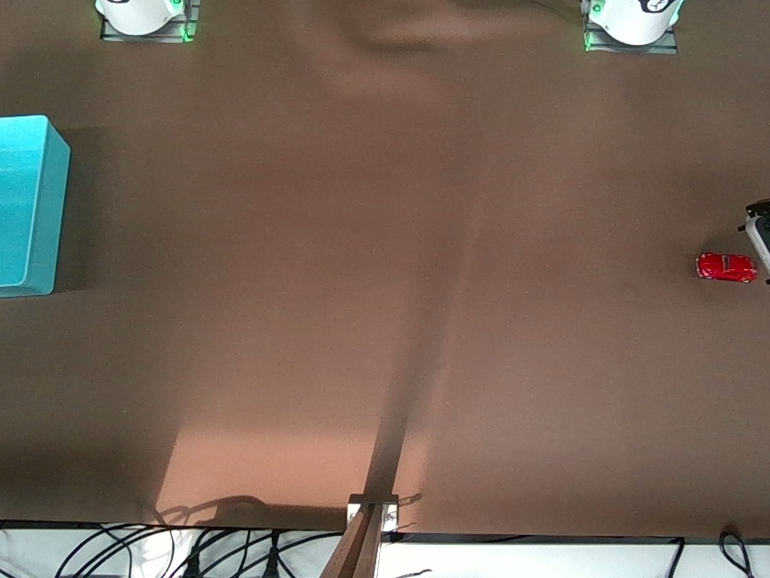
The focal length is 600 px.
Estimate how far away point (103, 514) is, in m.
0.959
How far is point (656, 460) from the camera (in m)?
0.989
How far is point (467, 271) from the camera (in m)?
1.091
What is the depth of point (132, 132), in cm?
118.6
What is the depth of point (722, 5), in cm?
127.6
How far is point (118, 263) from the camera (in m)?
1.096
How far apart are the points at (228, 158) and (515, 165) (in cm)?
55.8
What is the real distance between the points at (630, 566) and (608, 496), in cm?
10.7
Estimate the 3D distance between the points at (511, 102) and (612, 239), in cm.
33.7
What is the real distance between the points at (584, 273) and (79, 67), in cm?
108.8
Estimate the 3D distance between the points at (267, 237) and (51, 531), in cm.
59.2
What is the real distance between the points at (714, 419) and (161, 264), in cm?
100.6
